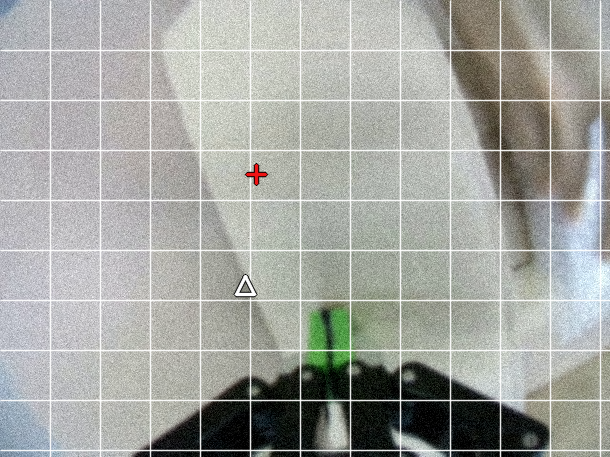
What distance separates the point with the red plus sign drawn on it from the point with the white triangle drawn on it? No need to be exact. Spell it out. four inches
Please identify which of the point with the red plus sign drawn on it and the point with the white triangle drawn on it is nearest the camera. the point with the red plus sign drawn on it
